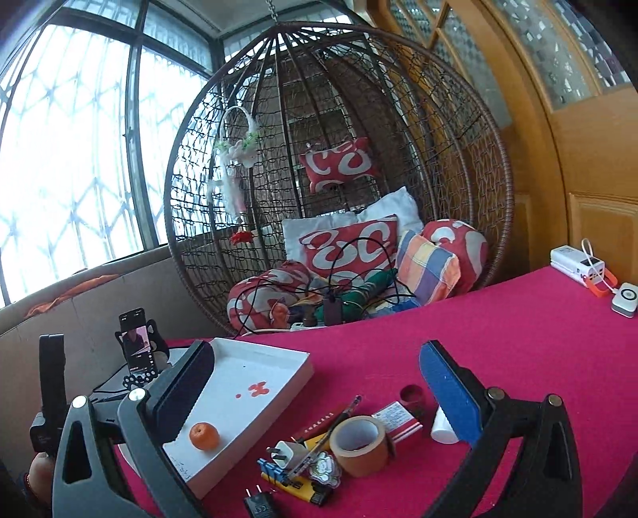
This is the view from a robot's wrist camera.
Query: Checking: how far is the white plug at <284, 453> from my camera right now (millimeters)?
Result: 196
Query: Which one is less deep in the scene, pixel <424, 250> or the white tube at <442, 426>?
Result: white tube at <442, 426>
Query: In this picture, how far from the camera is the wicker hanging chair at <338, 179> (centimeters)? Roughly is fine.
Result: 99
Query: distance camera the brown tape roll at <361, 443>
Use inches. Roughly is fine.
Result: 7
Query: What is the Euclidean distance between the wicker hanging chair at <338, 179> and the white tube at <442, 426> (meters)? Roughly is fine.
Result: 0.97
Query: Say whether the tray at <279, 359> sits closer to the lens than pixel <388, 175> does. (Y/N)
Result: Y
